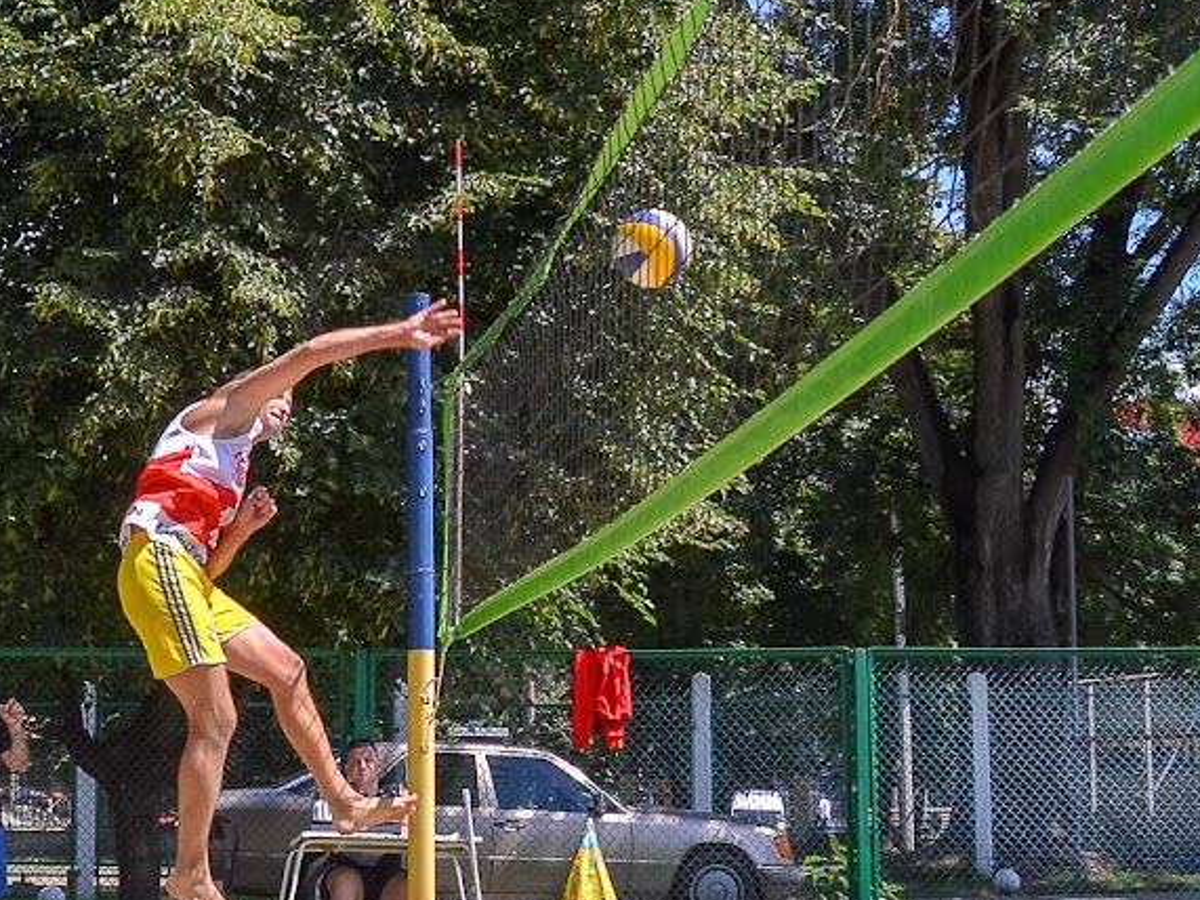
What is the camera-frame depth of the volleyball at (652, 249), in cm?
614.3
